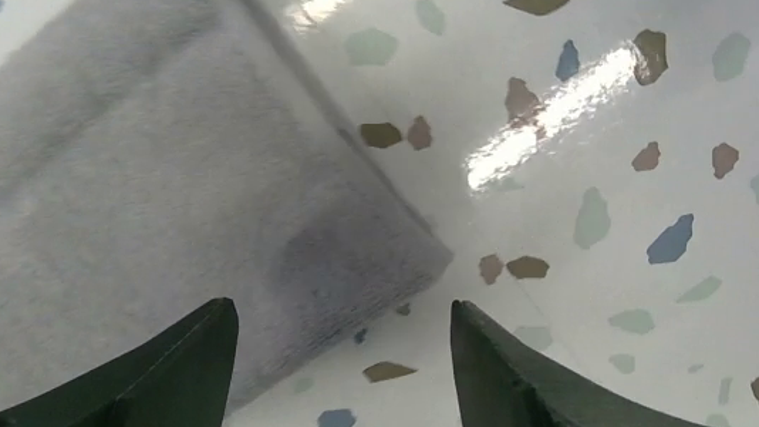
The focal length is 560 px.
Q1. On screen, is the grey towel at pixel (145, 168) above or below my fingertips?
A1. The grey towel at pixel (145, 168) appears above the fingertips in the shot.

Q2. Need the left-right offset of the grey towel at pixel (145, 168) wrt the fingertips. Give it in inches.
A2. I'd say 2.5 inches left.

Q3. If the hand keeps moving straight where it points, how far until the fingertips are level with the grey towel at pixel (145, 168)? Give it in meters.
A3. 0.049 meters more.

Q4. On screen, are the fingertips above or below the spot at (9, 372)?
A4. The fingertips appear above the spot at (9, 372) in the image.

